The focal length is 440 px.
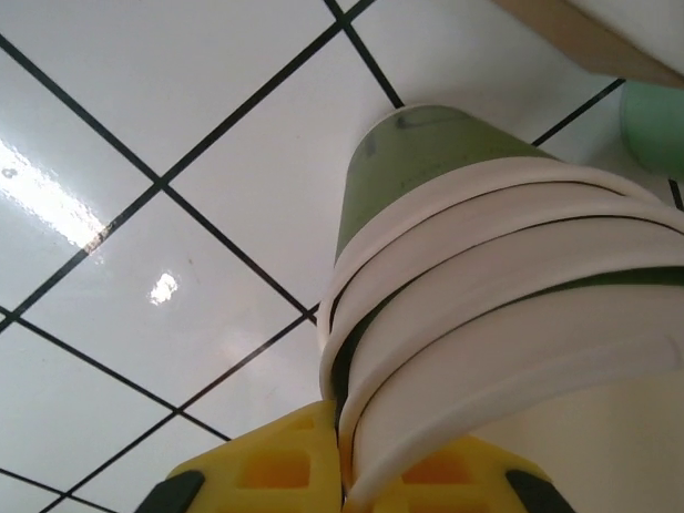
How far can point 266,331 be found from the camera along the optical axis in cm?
23.9

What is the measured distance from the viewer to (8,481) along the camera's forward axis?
25.7 centimetres

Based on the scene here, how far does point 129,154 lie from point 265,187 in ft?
0.187

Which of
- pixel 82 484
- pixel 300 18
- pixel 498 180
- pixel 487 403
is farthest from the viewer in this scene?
pixel 82 484

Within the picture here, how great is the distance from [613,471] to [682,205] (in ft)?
0.688

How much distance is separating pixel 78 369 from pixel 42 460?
77 millimetres

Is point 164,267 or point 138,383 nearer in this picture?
point 164,267

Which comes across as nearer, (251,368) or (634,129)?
(634,129)

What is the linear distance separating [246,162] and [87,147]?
2.48 inches

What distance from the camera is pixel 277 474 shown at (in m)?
0.072

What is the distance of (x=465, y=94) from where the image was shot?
7.61 inches

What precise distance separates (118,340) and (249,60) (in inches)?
6.01

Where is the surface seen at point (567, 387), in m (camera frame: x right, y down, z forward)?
(0.028, 0.016, 0.053)

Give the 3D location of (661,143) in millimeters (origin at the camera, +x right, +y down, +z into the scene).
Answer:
(143, -51, 195)

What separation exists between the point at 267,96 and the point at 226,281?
9.1 cm

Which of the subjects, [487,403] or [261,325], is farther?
[261,325]

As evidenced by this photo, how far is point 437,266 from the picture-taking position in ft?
0.250

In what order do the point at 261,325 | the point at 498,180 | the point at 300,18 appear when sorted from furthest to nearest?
the point at 261,325 → the point at 300,18 → the point at 498,180

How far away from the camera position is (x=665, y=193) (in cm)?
24.2

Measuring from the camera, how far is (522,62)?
0.626 feet

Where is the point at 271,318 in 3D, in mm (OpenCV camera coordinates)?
(-38, 33, 235)

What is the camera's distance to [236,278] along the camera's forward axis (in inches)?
8.59

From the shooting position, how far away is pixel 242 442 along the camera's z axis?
7.1cm
